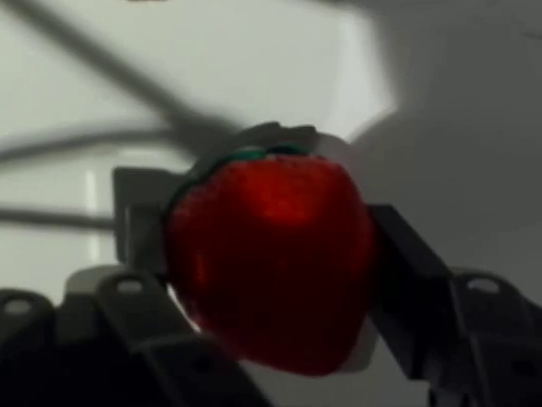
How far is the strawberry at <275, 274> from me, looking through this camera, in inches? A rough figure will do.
Roughly 6 inches.
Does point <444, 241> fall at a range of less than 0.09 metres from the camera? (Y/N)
N.
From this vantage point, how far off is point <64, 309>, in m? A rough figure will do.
Roughly 0.12 metres.
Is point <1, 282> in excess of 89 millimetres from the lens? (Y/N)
Y.
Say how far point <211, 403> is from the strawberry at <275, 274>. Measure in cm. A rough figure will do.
Roughly 6 centimetres.
